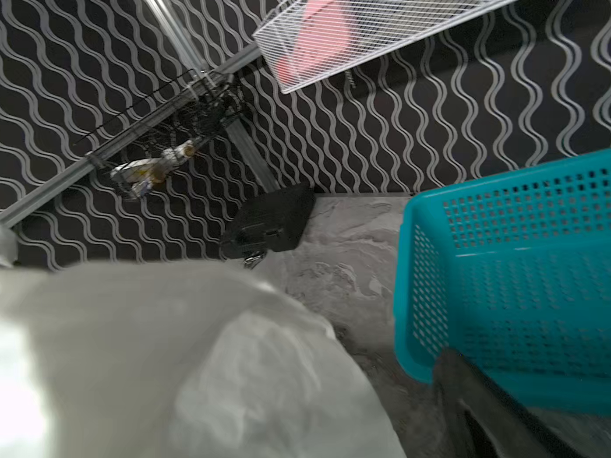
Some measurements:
| approach-axis distance from the jaw tips to the teal perforated basket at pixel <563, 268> | 238 mm. |
| sideways offset of the teal perforated basket from fingertips | 337 mm to the right. |
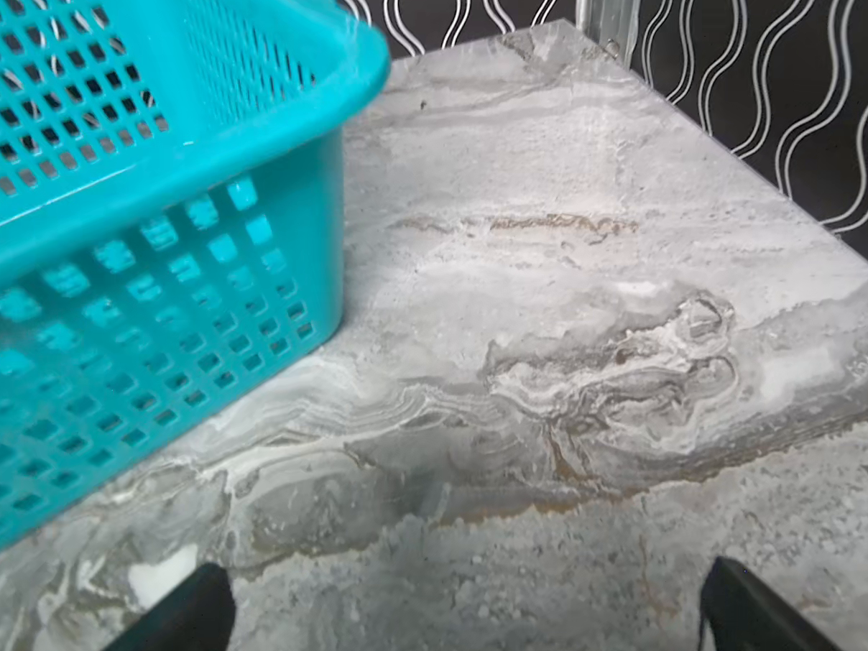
| approach-axis distance from the jaw tips to the teal perforated basket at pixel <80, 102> | 244 mm. |
| sideways offset of the teal perforated basket from fingertips | 237 mm to the left. |
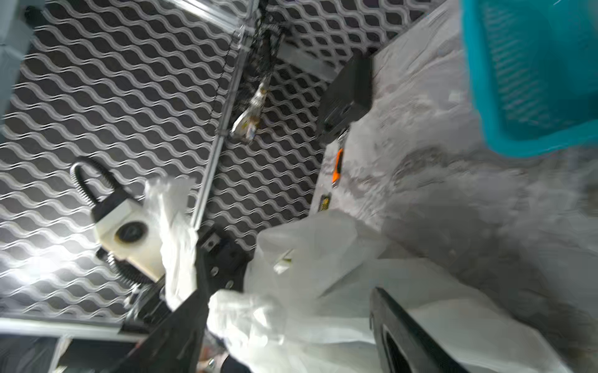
| approach-axis distance from the jaw tips to the teal perforated basket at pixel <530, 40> | 251 mm. |
| sideways offset of the teal perforated basket from fingertips | 301 mm to the right. |
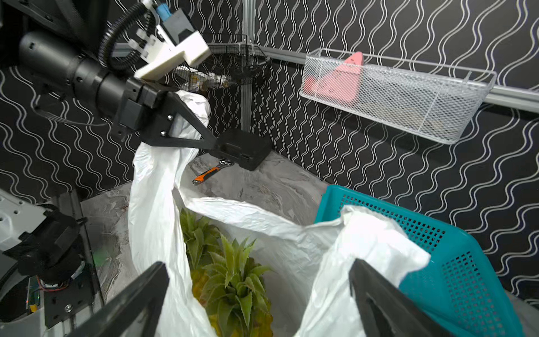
| approach-axis distance from the jaw tips to the pineapple at pixel <236, 304> | 73 mm. |
| sideways offset of the pineapple at pixel <236, 304> from fingertips | 32 mm to the left. |
